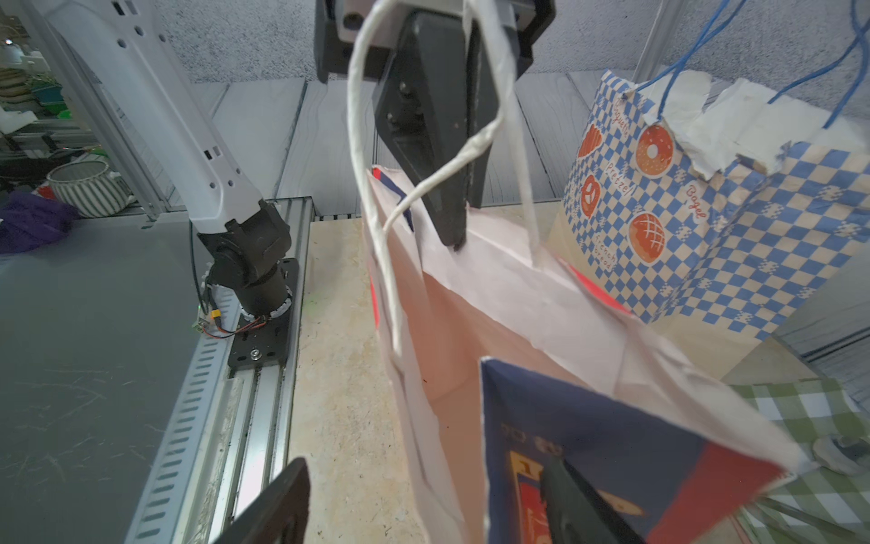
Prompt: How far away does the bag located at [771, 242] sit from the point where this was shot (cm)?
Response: 26.5

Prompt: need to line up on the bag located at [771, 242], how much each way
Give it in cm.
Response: right by 29.7; up by 0.4

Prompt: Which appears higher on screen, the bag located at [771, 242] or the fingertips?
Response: the bag located at [771, 242]

